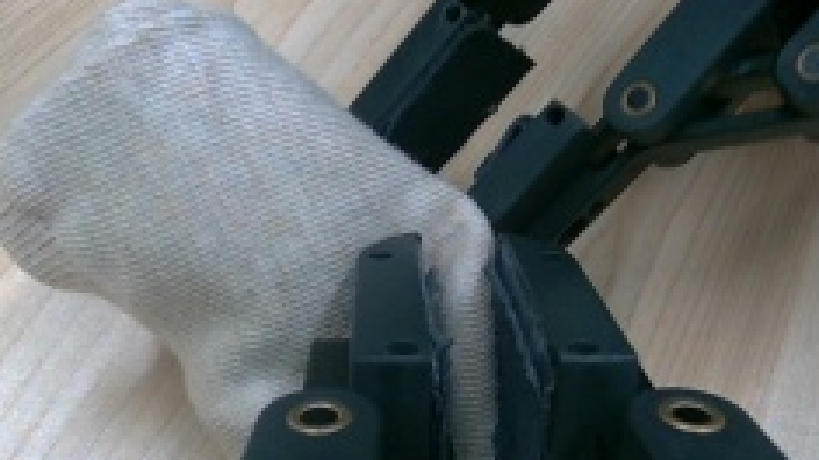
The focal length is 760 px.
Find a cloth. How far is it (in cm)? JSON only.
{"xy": [200, 189], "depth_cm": 8.8}
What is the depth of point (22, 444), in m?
0.12
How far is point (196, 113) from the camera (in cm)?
8.6
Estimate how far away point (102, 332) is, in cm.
13.7
